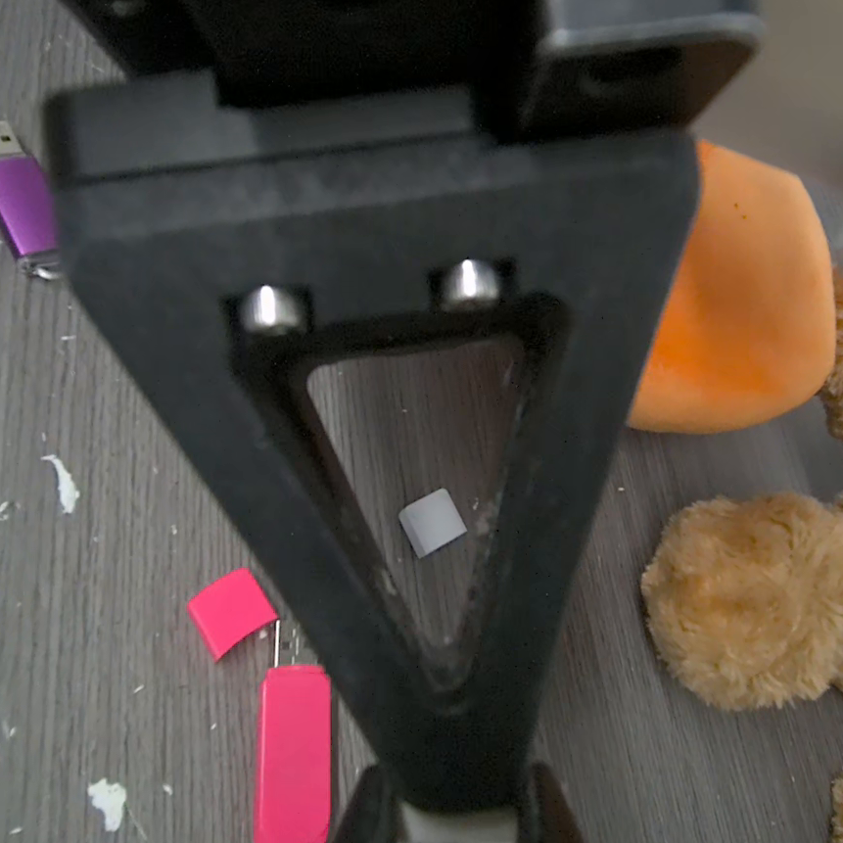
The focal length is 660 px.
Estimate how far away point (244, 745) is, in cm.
17.3
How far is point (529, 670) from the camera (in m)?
0.082
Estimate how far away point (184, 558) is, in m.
0.184
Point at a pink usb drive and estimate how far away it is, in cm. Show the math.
Pixel: (293, 723)
Opposite edges: (258, 766), (331, 770)
Size in pixels = √((331 − 258)² + (770 − 766)²) = 73 px
Actual size ≈ 1.8 cm
Depth = focal length × actual size ÷ size in pixels = 660 × 1.8 ÷ 73 = 16.3 cm
